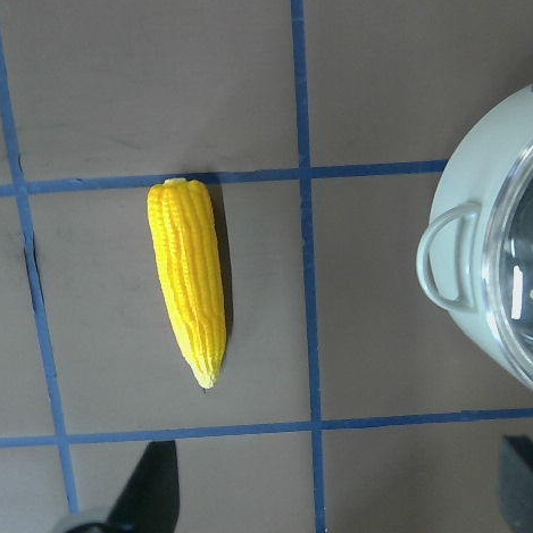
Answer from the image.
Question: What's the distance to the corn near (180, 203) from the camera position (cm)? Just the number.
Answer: 40.3

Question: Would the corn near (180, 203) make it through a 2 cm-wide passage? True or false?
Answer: false

